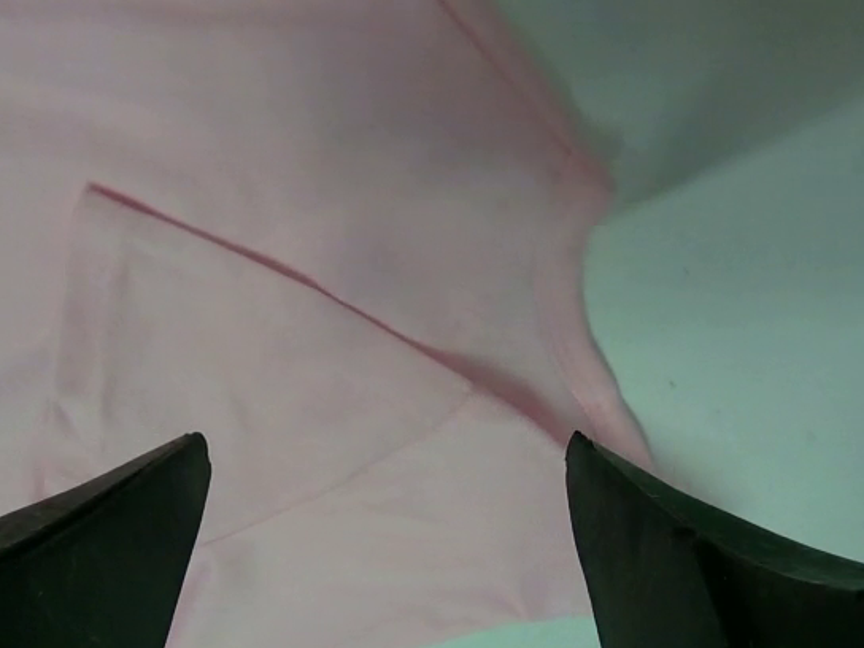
**Question:** If the jaws kept going straight ahead, would they pass within 0.9 centimetres of the cloth @ (321, 259)?
**Answer:** No

**Question:** How far past the fingertips, in the pointing direction, is the cloth @ (321, 259)? Round it.
**Answer:** Roughly 7 centimetres

